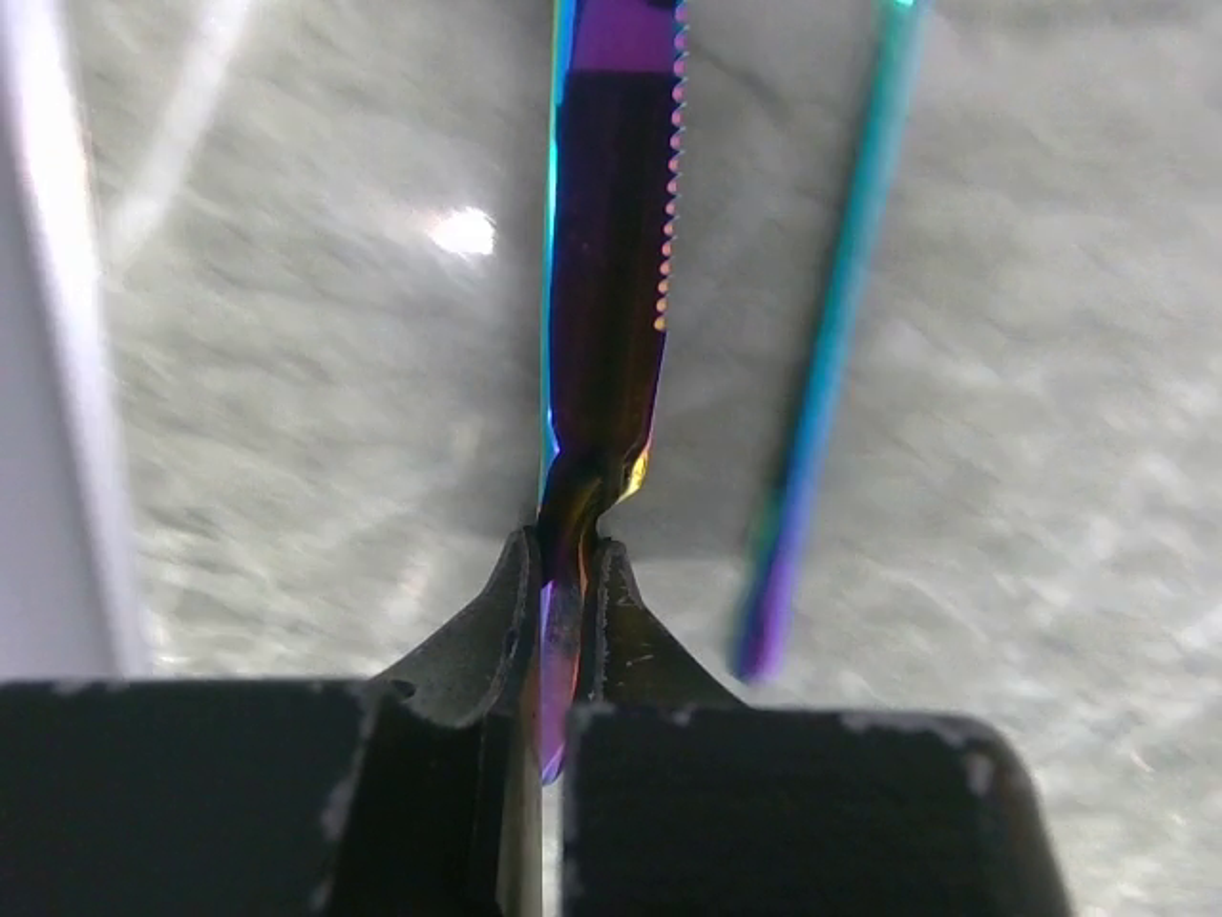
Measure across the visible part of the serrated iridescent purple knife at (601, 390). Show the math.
Physical size ≈ 1.8 cm
Edge pixels: (545, 388), (654, 392)
Size in the image = √((654 - 545)² + (392 - 388)²) = 109 px
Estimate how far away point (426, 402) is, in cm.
13.5
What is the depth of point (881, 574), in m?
0.156
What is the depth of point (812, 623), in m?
0.165
